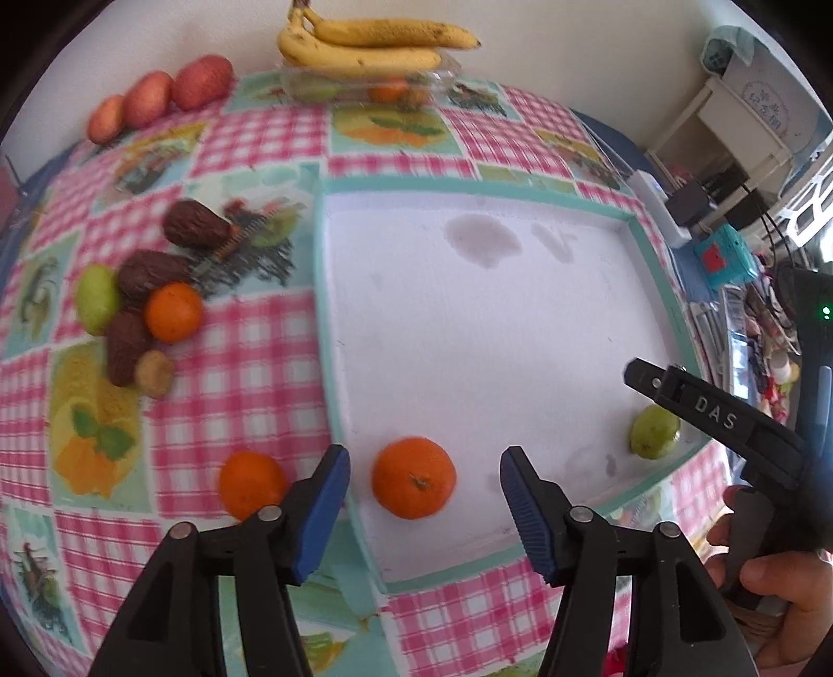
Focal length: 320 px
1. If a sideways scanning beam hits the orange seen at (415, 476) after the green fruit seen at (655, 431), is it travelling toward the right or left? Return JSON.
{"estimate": "left"}
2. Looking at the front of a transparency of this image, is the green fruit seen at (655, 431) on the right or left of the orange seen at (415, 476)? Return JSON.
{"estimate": "right"}
